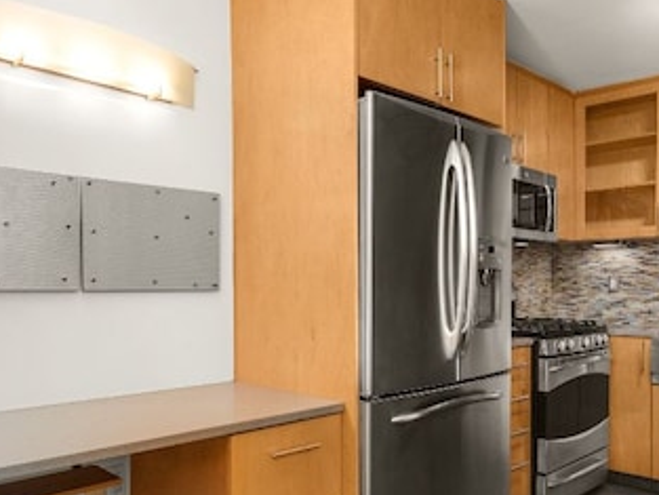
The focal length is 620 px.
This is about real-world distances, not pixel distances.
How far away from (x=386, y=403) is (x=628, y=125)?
126 inches

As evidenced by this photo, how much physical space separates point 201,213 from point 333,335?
77 centimetres

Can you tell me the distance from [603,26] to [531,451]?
2.24 meters

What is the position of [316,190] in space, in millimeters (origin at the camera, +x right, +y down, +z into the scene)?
(-42, -204, 2290)

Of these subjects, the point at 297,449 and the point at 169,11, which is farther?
the point at 169,11

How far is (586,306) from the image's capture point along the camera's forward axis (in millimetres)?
4454

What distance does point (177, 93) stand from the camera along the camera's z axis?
2.51 meters

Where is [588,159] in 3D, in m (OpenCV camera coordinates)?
(1.90, -0.64, 4.48)

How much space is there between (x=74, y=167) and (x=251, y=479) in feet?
4.06

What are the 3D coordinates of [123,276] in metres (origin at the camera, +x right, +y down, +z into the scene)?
(-0.75, 0.11, 2.32)

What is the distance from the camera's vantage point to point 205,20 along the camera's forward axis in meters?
2.64

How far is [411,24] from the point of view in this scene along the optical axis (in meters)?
2.42

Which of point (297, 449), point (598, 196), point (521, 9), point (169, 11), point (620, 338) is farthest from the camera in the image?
point (598, 196)

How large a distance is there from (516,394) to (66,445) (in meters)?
2.23

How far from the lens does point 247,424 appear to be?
1.89 meters

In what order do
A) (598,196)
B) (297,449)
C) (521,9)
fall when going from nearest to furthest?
1. (297,449)
2. (521,9)
3. (598,196)

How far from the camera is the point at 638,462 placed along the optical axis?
3.55 meters

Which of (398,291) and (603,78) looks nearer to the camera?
(398,291)

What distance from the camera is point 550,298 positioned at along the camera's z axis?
4597 mm

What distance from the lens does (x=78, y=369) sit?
2.20 meters

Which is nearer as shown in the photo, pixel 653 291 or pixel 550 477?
pixel 550 477

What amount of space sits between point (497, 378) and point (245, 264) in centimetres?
121

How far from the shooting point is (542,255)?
4538 millimetres
